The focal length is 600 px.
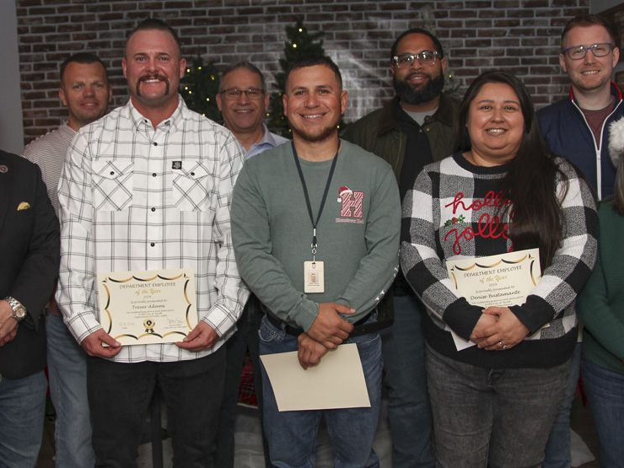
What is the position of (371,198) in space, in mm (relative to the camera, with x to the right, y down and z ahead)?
(214, -128, 2168)

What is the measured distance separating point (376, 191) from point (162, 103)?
870mm

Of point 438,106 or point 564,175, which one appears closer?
point 564,175

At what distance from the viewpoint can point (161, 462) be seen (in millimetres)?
2543

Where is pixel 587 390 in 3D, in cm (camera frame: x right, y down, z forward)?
(101, 57, 222)

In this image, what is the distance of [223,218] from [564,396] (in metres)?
1.42

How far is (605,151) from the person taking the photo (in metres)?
2.45

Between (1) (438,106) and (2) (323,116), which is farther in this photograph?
(1) (438,106)

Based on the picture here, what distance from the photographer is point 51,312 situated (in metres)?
2.46

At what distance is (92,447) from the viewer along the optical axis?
7.74ft

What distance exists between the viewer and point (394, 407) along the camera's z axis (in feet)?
8.52

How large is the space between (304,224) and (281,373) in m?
0.55

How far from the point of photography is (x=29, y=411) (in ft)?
7.19

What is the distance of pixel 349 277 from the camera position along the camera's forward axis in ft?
6.94

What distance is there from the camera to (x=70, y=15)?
4.76m

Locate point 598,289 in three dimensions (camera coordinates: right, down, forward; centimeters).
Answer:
(101, 20, 212)

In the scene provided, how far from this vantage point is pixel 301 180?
2150 mm

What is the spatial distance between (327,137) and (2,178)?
47.2 inches

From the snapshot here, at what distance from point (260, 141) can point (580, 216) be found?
172 cm

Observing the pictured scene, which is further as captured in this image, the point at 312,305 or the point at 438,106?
the point at 438,106

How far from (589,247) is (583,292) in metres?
0.21
